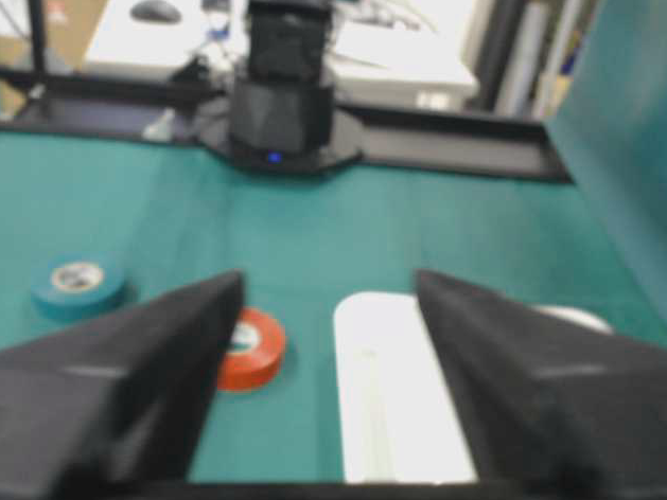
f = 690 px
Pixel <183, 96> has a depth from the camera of 937 mm.
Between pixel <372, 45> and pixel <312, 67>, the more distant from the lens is pixel <372, 45>.
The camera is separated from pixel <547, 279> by 676 mm.
